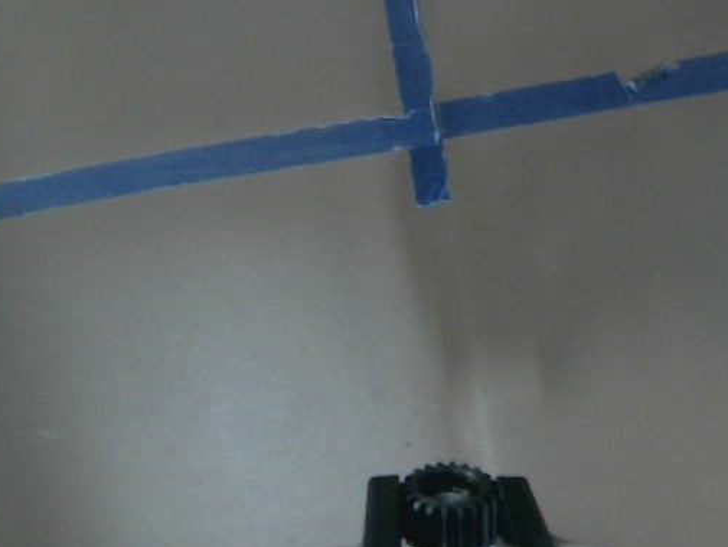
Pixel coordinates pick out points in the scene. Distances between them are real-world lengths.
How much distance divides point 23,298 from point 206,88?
0.085m

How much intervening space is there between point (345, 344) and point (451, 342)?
1.24 inches

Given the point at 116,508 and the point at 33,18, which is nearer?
the point at 33,18

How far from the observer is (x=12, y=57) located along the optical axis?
197 millimetres

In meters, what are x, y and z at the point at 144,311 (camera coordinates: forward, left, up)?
(0.205, 0.066, -0.011)

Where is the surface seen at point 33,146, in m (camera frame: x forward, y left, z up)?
(0.200, 0.096, 0.037)

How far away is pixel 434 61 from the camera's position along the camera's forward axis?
0.604 ft

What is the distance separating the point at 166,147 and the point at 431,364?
0.099 m

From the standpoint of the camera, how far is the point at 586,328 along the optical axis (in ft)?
0.627

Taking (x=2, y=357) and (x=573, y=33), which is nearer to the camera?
(x=573, y=33)

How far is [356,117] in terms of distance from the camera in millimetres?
189

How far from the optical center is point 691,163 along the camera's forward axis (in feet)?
0.593

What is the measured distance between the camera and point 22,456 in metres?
0.217

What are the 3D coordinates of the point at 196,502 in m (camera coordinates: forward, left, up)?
(0.213, 0.052, -0.072)

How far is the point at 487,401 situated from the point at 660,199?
76 millimetres

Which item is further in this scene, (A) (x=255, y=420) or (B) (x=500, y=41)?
(A) (x=255, y=420)

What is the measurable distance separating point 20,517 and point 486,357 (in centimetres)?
15.8

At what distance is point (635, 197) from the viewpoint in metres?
0.184

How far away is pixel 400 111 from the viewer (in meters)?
0.187

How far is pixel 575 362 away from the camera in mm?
193

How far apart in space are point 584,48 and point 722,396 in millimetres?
107
